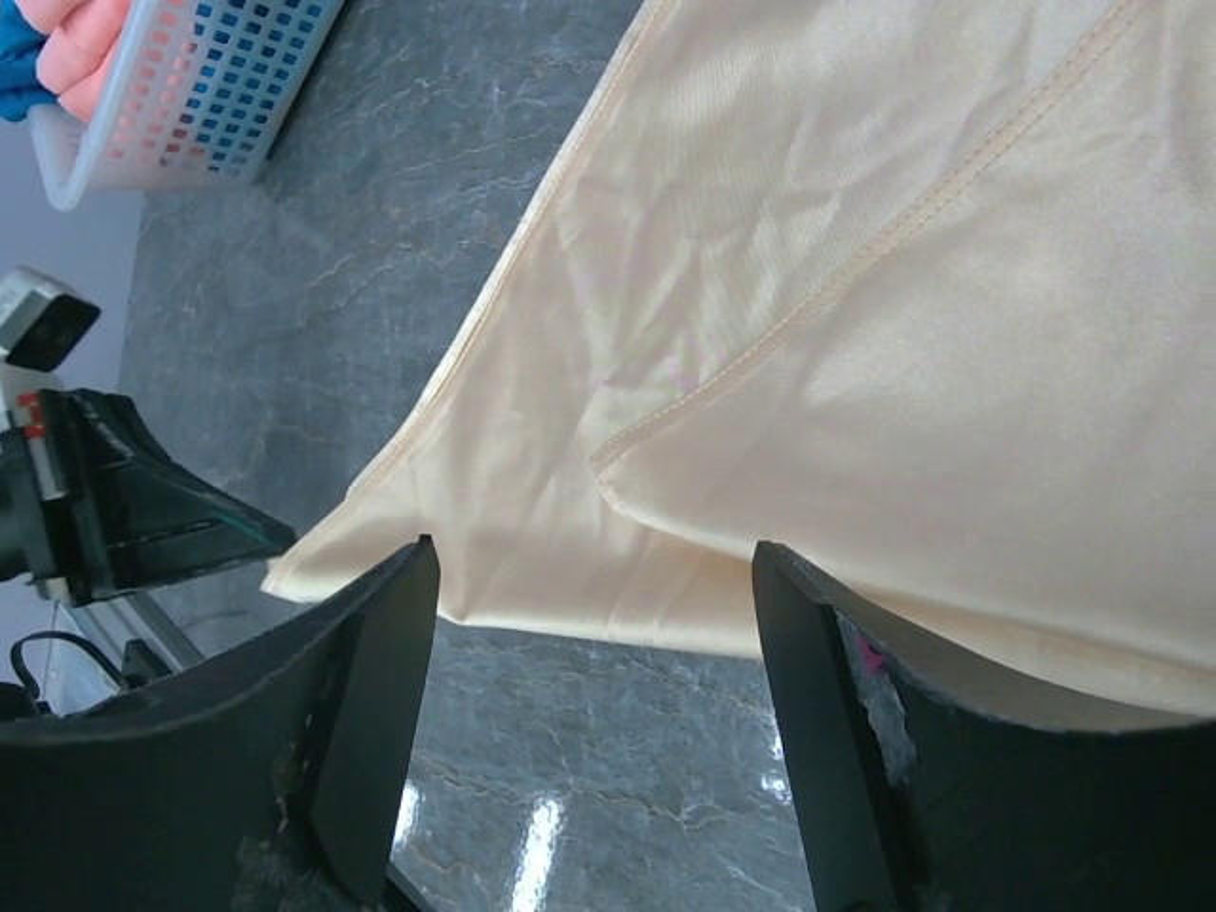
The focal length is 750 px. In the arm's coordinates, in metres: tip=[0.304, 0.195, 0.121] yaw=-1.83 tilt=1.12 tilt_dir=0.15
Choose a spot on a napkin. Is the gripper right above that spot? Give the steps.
Napkin: pixel (800, 285)
Going straight down, the gripper lands at: (816, 552)
Gap right in the image ≈ 0.000 m
Gap up in the image ≈ 0.085 m
Image right, in the arm's axes = (cos(yaw), sin(yaw)) = (cos(-1.83), sin(-1.83)) = (-0.256, -0.967)
Image up, in the arm's axes = (-sin(yaw), cos(yaw)) = (0.967, -0.256)
Move = gap right * image right + gap up * image up = 0.000 * (-0.256, -0.967) + 0.085 * (0.967, -0.256) = (0.082, -0.022) m
Target = tip + move = (0.304, 0.195) + (0.082, -0.022) = (0.386, 0.173) m
Length of the move = sqrt(0.082^2 + (-0.022)^2) = 0.085 m
Lined up (within 0.02 m)? 0.085 >= 0.02, so no
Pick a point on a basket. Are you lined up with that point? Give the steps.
Basket: pixel (192, 95)
Going straight down, the gripper lands at: (816, 552)
Gap right in the image ≈ -0.314 m
Gap up in the image ≈ 0.248 m
Image right, in the arm's axes = (cos(yaw), sin(yaw)) = (cos(-1.83), sin(-1.83)) = (-0.256, -0.967)
Image up, in the arm's axes = (-sin(yaw), cos(yaw)) = (0.967, -0.256)
Move = gap right * image right + gap up * image up = -0.314 * (-0.256, -0.967) + 0.248 * (0.967, -0.256) = (0.320, 0.240) m
Target = tip + move = (0.304, 0.195) + (0.320, 0.240) = (0.624, 0.435) m
Length of the move = sqrt(0.320^2 + 0.240^2) = 0.400 m
Lined up (within 0.02 m)? 0.400 >= 0.02, so no
